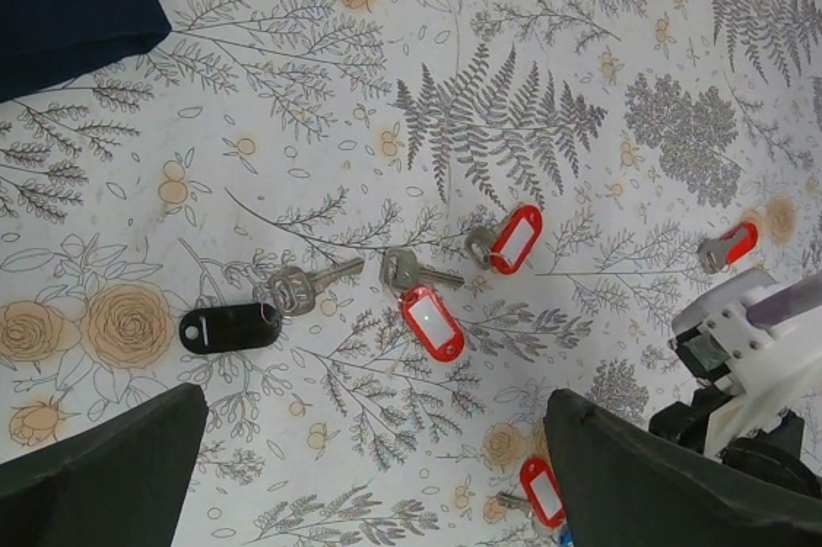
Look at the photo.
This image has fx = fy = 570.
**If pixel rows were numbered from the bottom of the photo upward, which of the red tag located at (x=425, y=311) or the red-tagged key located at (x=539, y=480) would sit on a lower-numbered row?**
the red-tagged key

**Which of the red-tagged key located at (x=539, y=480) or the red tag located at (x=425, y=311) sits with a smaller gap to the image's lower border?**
the red-tagged key

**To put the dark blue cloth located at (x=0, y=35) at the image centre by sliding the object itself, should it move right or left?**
right

